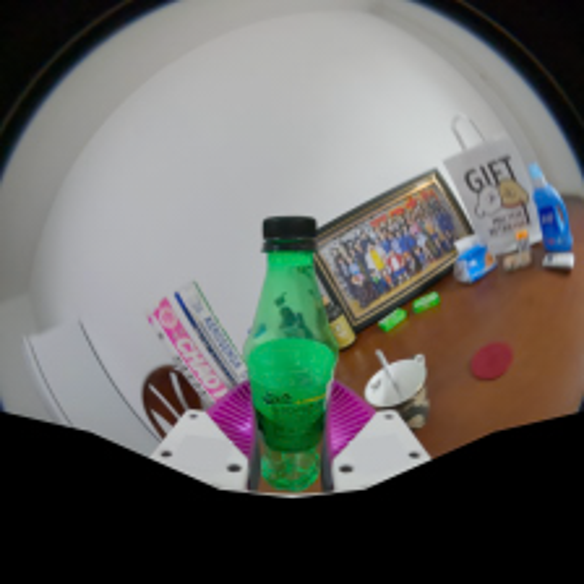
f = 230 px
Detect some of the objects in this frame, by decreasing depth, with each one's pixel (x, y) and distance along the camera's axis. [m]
framed group photo: [387, 251], 0.693 m
brown bottle: [337, 321], 0.635 m
green small box: [397, 316], 0.607 m
green small box: [428, 301], 0.561 m
blue tissue pack: [475, 259], 0.494 m

